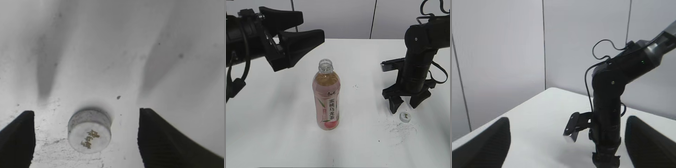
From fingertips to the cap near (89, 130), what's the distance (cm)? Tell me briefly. Close to 1.2 centimetres.
